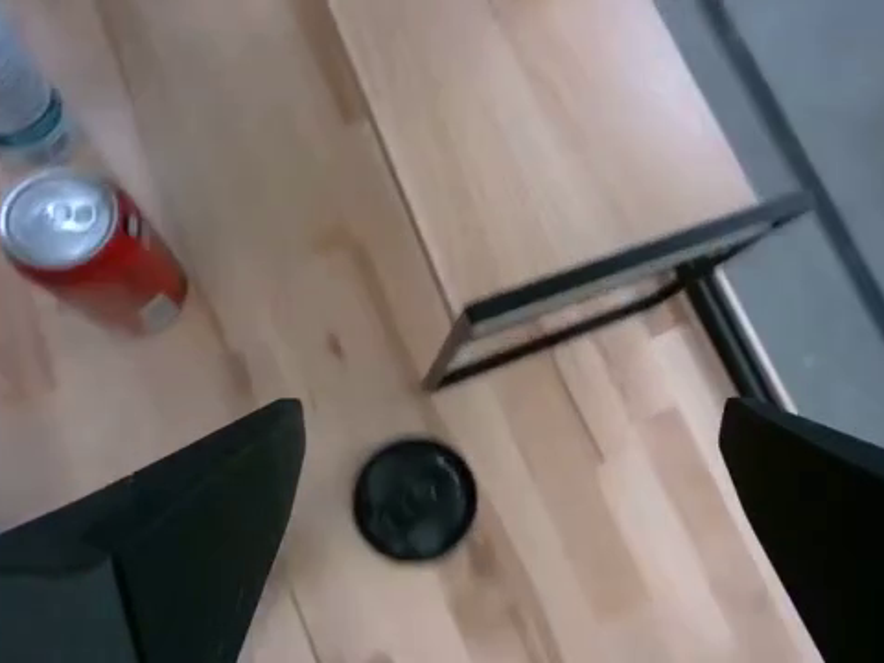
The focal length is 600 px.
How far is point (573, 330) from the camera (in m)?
0.461
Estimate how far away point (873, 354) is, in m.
1.534
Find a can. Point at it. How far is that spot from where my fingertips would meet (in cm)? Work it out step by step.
Where the fingertips would meet: at (528, 429), depth: about 10.9 cm
Can: at (78, 238), depth: about 29.1 cm
Ahead = object depth - fingertip depth = 29.1 - 10.9 = 18.2 cm
Right of the fingertips: about -20.3 cm
Down from the fingertips: about -6.2 cm
Straight-line distance = sqrt(ahead^2 + right^2 + down^2) = sqrt(18.2^2 + (-20.3)^2 + (-6.2)^2) = 28.0 cm
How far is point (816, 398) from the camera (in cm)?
146.9
